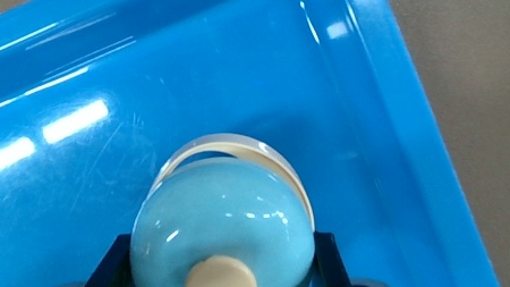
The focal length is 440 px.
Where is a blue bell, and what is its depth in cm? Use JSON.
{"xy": [222, 252], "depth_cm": 12.0}
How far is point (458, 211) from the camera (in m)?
0.155
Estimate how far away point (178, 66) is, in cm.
18.7
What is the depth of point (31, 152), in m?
0.192
